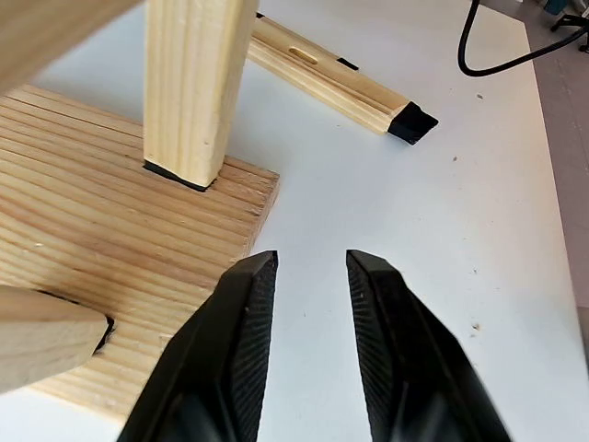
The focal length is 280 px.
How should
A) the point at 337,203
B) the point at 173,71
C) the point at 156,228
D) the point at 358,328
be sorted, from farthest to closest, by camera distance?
the point at 337,203 > the point at 156,228 > the point at 173,71 > the point at 358,328

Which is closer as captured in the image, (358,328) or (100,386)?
(358,328)

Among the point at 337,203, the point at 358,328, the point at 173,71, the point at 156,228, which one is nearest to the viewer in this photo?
the point at 358,328

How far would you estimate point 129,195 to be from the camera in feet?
0.505

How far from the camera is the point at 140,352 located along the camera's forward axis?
120 millimetres

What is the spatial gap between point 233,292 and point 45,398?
5.04 inches

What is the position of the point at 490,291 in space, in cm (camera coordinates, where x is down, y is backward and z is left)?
(3.6, -19.0, -12.7)

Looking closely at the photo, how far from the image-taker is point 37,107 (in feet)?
0.567

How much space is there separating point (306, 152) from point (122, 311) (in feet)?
0.538

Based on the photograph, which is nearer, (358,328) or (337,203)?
(358,328)

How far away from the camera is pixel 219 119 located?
12.0cm

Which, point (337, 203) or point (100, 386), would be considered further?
point (337, 203)

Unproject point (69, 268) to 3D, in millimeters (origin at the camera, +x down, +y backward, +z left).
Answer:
(14, -131, 110)

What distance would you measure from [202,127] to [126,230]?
0.223 feet

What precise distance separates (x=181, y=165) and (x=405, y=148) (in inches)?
7.53

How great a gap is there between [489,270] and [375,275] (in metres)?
0.169

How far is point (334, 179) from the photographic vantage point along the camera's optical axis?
0.214 metres

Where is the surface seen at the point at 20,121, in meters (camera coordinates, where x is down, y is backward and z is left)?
(-0.071, -0.166, 0.171)

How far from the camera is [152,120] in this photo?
0.425ft

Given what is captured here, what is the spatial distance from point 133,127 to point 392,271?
0.185m

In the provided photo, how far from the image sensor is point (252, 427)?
6.7 centimetres

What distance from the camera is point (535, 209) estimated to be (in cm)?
23.7

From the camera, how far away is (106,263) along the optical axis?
135mm
